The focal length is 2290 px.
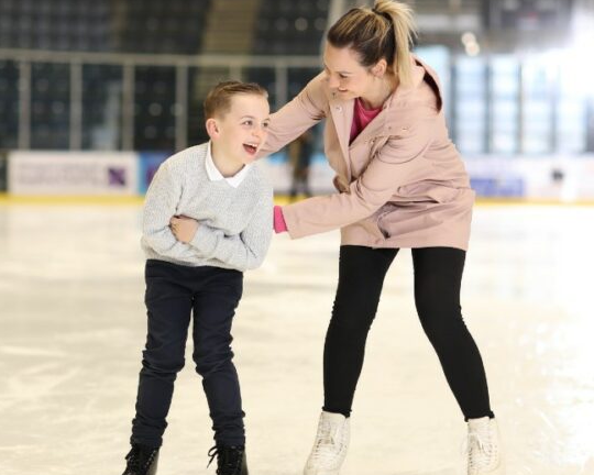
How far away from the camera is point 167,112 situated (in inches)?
1440

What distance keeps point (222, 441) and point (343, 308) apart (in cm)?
52

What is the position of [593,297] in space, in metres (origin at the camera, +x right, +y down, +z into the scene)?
(1.65, 0.33, 12.70)

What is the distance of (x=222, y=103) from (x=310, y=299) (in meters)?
7.40

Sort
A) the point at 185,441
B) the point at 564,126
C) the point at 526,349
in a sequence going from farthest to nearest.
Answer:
1. the point at 564,126
2. the point at 526,349
3. the point at 185,441

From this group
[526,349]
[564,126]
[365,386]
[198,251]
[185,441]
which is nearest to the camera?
[198,251]

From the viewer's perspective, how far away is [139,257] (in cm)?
1661

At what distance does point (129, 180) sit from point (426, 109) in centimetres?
2965

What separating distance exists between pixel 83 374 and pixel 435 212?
301cm

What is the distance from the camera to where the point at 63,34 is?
4231 cm

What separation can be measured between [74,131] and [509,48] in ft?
23.9

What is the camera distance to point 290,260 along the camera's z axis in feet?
55.5

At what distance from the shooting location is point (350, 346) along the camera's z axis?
5.52m

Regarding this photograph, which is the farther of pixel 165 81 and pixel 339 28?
pixel 165 81

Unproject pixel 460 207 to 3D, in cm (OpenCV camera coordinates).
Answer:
(39, -7, 547)

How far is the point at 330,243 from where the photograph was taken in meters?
20.1

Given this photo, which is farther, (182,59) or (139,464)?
(182,59)

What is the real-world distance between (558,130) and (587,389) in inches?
1104

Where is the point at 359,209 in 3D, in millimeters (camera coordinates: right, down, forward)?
(142, -64, 5227)

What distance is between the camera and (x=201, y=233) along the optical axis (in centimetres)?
491

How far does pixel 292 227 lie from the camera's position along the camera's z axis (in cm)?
524

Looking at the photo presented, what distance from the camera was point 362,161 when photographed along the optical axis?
17.8 ft

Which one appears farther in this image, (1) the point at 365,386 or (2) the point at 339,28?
(1) the point at 365,386
